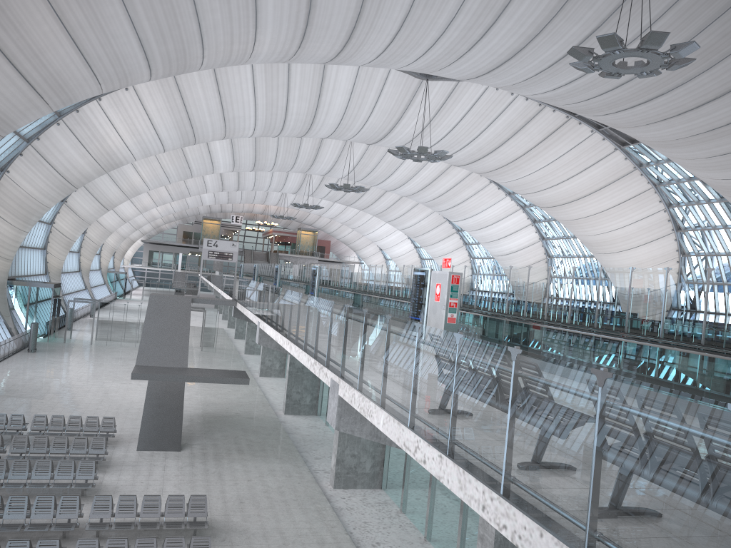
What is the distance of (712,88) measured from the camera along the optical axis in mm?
28535

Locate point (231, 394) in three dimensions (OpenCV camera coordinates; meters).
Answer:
(-6.79, 6.11, 32.13)

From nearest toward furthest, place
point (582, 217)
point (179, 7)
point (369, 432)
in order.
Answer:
1. point (369, 432)
2. point (179, 7)
3. point (582, 217)

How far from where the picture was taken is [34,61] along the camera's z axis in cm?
2146

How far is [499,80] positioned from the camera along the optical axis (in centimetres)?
3185

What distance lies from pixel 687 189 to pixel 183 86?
3401 centimetres

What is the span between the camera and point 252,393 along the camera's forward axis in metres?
32.8

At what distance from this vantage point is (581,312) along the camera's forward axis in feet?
46.1

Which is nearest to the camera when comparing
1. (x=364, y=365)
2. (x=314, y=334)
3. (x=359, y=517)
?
(x=364, y=365)

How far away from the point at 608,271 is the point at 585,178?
1417 inches

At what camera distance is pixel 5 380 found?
3021 centimetres

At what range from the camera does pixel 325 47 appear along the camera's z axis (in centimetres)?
2712

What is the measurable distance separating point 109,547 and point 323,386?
16.9 meters

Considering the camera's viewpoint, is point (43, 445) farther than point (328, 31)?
No

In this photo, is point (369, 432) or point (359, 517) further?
point (359, 517)

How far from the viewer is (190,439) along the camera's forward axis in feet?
75.8

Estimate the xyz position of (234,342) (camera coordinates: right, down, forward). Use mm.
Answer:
(-11492, 5981, 55540)

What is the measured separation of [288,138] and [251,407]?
33346 mm

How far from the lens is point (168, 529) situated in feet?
49.8

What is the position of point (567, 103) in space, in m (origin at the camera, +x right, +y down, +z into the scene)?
(10.69, -9.03, 33.44)

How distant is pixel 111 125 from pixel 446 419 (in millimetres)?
37227

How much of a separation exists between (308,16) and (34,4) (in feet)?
30.8

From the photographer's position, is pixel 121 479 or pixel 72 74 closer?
pixel 121 479
